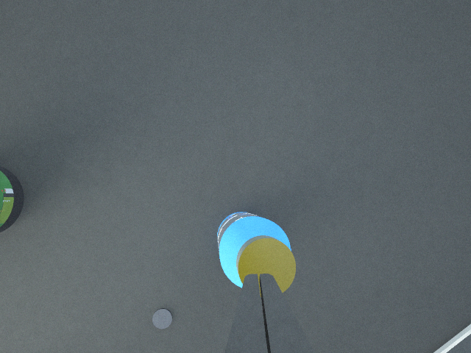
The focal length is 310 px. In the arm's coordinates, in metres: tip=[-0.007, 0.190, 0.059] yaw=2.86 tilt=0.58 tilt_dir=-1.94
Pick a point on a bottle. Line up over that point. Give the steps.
Bottle: at (255, 249)
Going straight down, the gripper lands at: (244, 254)
Offset right in the image ≈ 0.006 m
Offset up in the image ≈ 0.002 m
Image right, in the arm's axes = (cos(yaw), sin(yaw)) = (cos(2.86), sin(2.86)) = (-0.961, 0.278)
Image up, in the arm's axes = (-sin(yaw), cos(yaw)) = (-0.278, -0.961)
Move = offset right × image right + offset up × image up = 0.006 × (-0.961, 0.278) + 0.002 × (-0.278, -0.961) = (-0.006, 0.000) m
Goal = tip + move = (-0.007, 0.190) + (-0.006, 0.000) = (-0.013, 0.190) m
Length of the move = √((-0.006)² + 0.000²) = 0.006 m
Lined up before moving (within 0.02 m)? 0.006 < 0.02, so yes
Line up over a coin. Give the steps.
Coin: at (162, 318)
Going straight down, the gripper lands at: (244, 254)
Offset right in the image ≈ -0.064 m
Offset up in the image ≈ -0.079 m
Image right, in the arm's axes = (cos(yaw), sin(yaw)) = (cos(2.86), sin(2.86)) = (-0.961, 0.278)
Image up, in the arm's axes = (-sin(yaw), cos(yaw)) = (-0.278, -0.961)
Move = offset right × image right + offset up × image up = -0.064 × (-0.961, 0.278) + (-0.079) × (-0.278, -0.961) = (0.083, 0.058) m
Goal = tip + move = (-0.007, 0.190) + (0.083, 0.058) = (0.076, 0.248) m
Length of the move = √(0.083² + 0.058²) = 0.101 m
Lined up before moving (within 0.02 m)? 0.101 ≥ 0.02, so no
